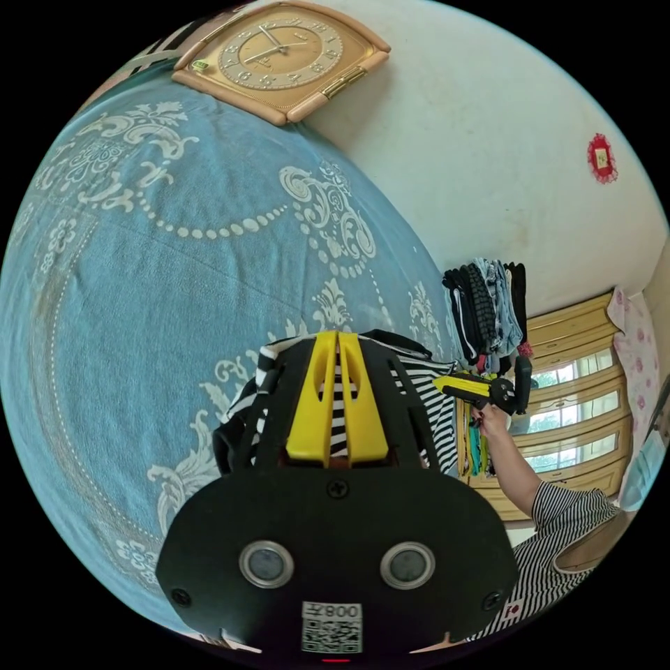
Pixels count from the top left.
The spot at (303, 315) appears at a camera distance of 23.1cm.
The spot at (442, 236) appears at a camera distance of 73.5cm.
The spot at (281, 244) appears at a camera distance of 22.6cm.
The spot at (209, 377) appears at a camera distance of 14.0cm.
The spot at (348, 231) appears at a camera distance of 35.1cm.
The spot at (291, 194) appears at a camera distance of 25.7cm.
